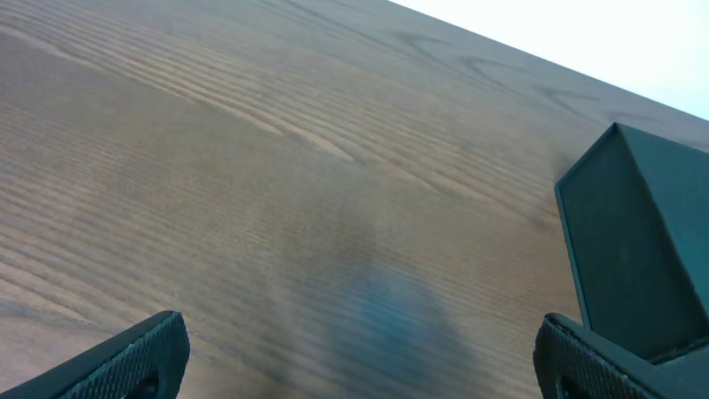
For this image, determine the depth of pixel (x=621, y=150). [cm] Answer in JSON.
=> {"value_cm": 28.7}
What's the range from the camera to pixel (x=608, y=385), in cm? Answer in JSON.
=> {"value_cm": 6.8}
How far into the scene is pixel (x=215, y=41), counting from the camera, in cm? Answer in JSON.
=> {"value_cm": 38.4}
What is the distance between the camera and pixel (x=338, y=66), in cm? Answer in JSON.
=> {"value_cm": 40.9}
